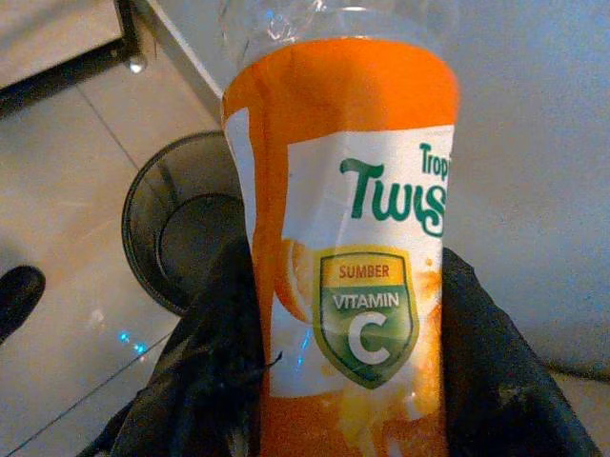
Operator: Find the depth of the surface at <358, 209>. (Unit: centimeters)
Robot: 6.3 centimeters
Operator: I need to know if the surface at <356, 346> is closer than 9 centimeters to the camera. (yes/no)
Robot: yes
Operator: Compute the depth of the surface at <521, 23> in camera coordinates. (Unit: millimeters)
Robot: 225 millimeters
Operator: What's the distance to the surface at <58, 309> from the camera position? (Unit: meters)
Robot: 0.646 meters
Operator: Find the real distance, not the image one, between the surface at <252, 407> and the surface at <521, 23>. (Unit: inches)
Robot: 10.1 inches
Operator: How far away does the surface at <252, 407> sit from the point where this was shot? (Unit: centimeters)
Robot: 6.3 centimeters
